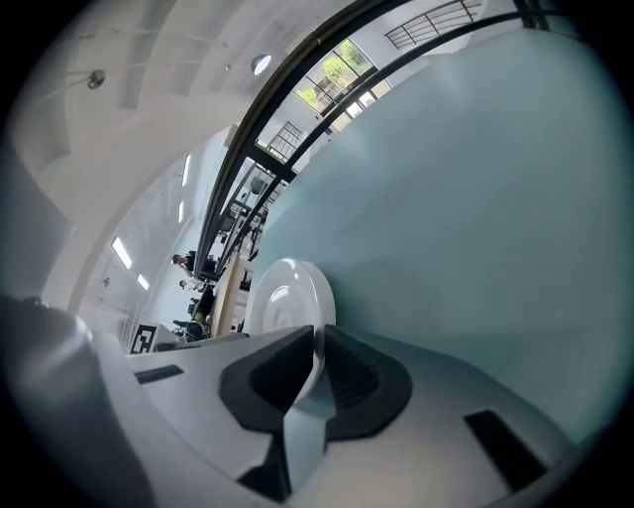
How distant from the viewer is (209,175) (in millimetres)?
4133

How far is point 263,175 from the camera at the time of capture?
10.037 ft

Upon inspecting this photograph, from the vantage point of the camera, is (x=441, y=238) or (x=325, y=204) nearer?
(x=441, y=238)

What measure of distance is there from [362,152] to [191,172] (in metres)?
6.140

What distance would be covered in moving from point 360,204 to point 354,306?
0.119 metres

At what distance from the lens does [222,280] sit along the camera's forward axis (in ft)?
3.232

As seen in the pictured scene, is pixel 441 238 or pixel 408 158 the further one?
pixel 408 158

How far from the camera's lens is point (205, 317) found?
0.931m

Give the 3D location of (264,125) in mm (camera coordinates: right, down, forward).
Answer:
(-195, -444, 411)

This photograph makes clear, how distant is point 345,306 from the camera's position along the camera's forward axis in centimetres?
13.9

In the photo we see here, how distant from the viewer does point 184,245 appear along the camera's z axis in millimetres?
4442

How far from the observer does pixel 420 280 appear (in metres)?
0.097

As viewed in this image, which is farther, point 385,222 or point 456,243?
point 385,222

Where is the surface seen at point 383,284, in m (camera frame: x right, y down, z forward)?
(0.053, 0.026, 0.119)

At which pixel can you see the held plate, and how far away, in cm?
(283, 295), 16.9 cm

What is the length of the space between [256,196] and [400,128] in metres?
3.438

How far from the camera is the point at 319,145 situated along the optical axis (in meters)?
5.643

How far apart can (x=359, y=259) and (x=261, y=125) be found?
57.3 cm
